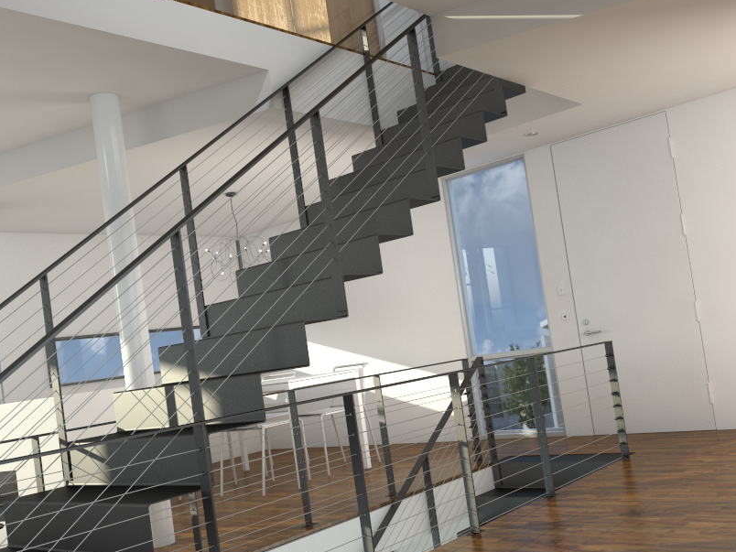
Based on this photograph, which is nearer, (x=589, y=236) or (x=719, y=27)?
(x=719, y=27)

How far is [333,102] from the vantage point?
473 cm

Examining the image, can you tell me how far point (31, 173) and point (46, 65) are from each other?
1344 millimetres

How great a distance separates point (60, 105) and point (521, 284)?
11.7ft

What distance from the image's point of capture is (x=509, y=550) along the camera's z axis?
3128mm

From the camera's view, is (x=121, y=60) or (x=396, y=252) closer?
(x=121, y=60)

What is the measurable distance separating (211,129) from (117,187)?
618 millimetres

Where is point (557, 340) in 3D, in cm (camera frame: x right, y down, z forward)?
(143, 49, 610)

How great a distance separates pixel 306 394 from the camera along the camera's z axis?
310 inches

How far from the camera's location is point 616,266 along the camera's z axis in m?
5.77

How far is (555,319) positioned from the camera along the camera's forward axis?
20.0 ft

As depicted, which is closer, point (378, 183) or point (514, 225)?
point (378, 183)

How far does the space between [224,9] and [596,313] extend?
332 cm

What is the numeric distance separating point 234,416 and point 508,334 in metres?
4.16

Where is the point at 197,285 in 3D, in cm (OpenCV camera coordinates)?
(-78, 4, 376)

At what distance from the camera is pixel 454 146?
4.01m

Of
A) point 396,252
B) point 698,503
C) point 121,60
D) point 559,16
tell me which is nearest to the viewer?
point 698,503

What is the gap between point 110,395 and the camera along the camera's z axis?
500cm

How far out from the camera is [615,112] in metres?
5.42

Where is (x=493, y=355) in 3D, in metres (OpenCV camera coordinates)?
(1.01, 0.64, 6.48)

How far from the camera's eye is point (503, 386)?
6.53 m

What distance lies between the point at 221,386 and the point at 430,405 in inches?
164

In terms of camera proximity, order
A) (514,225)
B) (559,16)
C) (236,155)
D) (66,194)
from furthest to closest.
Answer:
(514,225)
(66,194)
(236,155)
(559,16)
